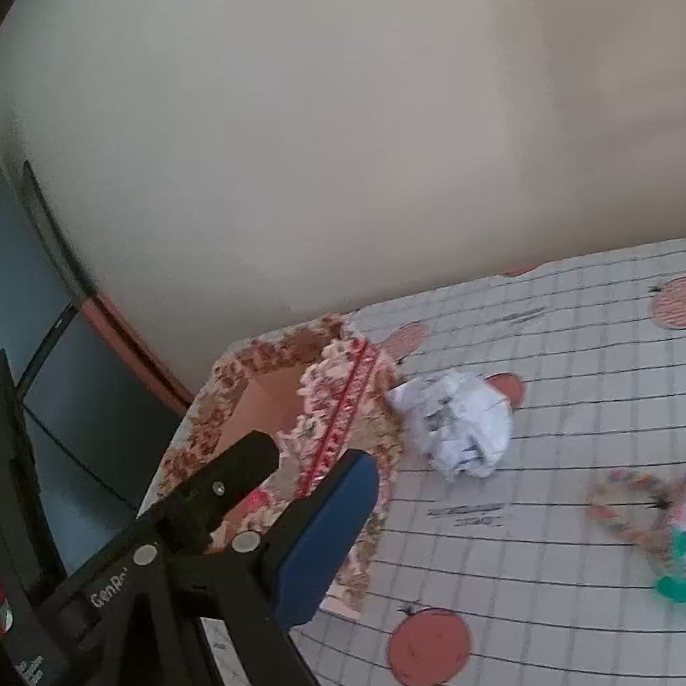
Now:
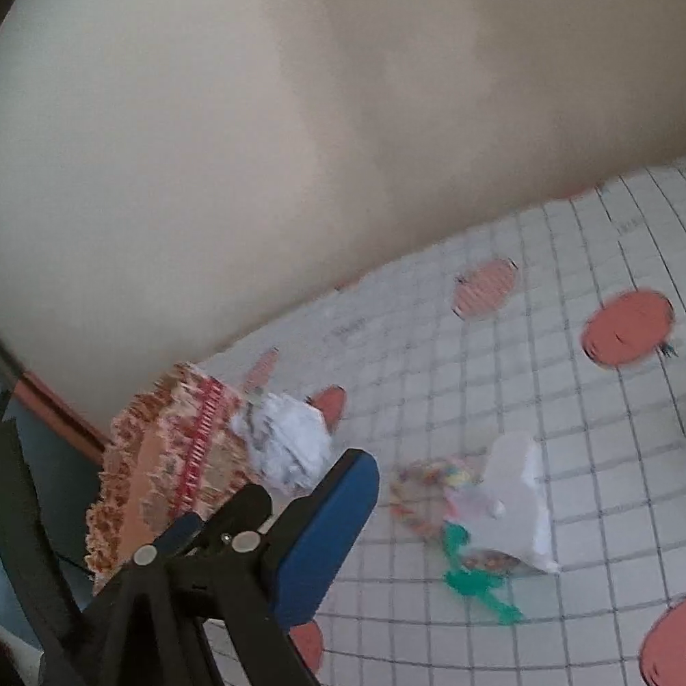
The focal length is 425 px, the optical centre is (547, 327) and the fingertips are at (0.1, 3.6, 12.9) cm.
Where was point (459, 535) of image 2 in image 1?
[684, 541]
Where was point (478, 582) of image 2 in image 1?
out of view
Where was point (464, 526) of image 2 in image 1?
out of view
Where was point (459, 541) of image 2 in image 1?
[684, 547]
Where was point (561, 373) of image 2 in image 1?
out of view
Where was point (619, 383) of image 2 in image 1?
out of view
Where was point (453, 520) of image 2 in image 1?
[679, 526]
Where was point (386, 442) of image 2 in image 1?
[580, 440]
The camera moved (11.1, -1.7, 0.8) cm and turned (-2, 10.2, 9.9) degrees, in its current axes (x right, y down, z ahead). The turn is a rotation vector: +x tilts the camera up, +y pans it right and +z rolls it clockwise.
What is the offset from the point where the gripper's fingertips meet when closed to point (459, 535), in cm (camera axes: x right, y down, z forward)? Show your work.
In image 1: (684, 541)
Lens distortion: too large to triangulate
Depth ≈ 21.9 cm
Right of the camera ≈ -5.0 cm
Down from the camera ≈ 11.9 cm
Offset = (right, down, depth) − fingertips = (-5.0, 11.9, 21.9) − (0.1, 3.6, 12.9) = (-5.1, 8.3, 9.0) cm
Between the fingers? no
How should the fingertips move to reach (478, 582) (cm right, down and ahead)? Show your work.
In image 1: out of view, so can't triangulate
Depth ≈ 21.2 cm
Right of the camera ≈ -4.0 cm
Down from the camera ≈ 14.9 cm
Offset = (right, down, depth) − fingertips = (-4.0, 14.9, 21.2) − (0.1, 3.6, 12.9) = (-4.1, 11.3, 8.3) cm
Between the fingers? no
